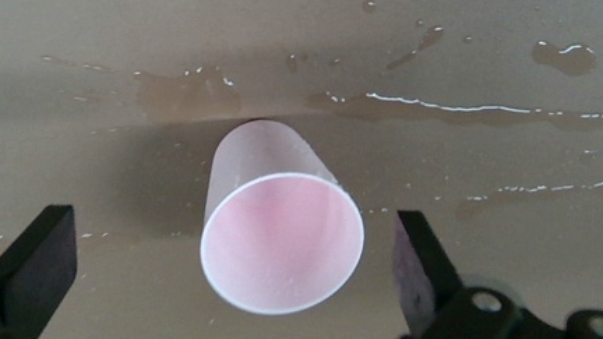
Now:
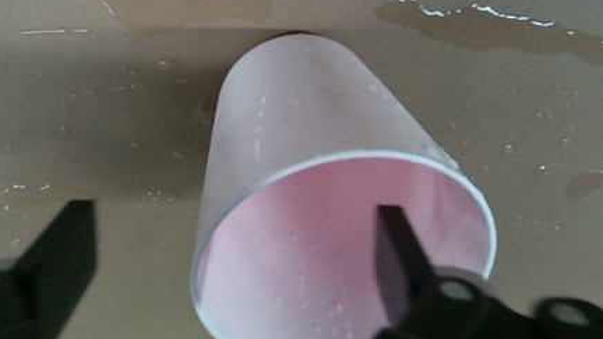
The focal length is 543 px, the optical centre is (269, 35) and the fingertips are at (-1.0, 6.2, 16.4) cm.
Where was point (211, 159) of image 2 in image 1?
[208, 195]
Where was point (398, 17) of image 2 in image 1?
[319, 105]
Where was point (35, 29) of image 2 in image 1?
[100, 130]
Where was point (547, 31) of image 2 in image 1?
[416, 105]
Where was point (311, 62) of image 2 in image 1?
[263, 133]
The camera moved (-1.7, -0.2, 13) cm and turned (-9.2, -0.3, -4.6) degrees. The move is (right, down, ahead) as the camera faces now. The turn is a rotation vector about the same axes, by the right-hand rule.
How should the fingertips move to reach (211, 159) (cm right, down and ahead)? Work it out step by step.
Match in image 1: (208, 195)
Lens distortion: small
Corrected for the turn = (208, 195) rotated by (9.2, 0.3, 4.6) degrees = (204, 99)
Shift in y = 99 − 159 = -60 px
Pixels from centre = 99 − 35 = 64 px
Depth = (focal length × move down − pixels from centre × move ahead) ÷ shift = (543 × (-0.2) − 64 × 13) ÷ (-60) = (-108.6 − 832) ÷ (-60) = -940.6 ÷ (-60) = 15.7 cm
Right of the camera = (x − centre x) × depth ÷ focal length = (211 − 269) × 15.7 ÷ 543 = -1.7 cm
Down from the camera = (y − centre y) × depth ÷ focal length = (159 − 35) × 15.7 ÷ 543 = 3.6 cm
Offset = (right, down, depth) − fingertips = (-1.7, 3.6, 15.7) − (-1.0, 6.2, 16.4) = (-0.7, -2.6, -0.7) cm
Between the fingers? no
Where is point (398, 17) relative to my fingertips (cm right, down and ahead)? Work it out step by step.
Match in image 1: (319, 105)
Lens distortion: small
Corrected for the turn = (319, 105) rotated by (9.2, 0.3, 4.6) degrees = (319, 21)
Shift in x = 319 − 398 = -79 px
Pixels from centre = 319 − 269 = 50 px
Depth = (focal length × move right − pixels from centre × move ahead) ÷ shift = (543 × (-1.7) − 50 × 13) ÷ (-79) = (-923.1 − 650) ÷ (-79) = -1573.1 ÷ (-79) = 19.9 cm
Right of the camera = (x − centre x) × depth ÷ focal length = (398 − 269) × 19.9 ÷ 543 = 4.7 cm
Down from the camera = (y − centre y) × depth ÷ focal length = (17 − 35) × 19.9 ÷ 543 = -0.7 cm
Offset = (right, down, depth) − fingertips = (4.7, -0.7, 19.9) − (-1.0, 6.2, 16.4) = (5.7, -6.9, 3.5) cm
Between the fingers? no
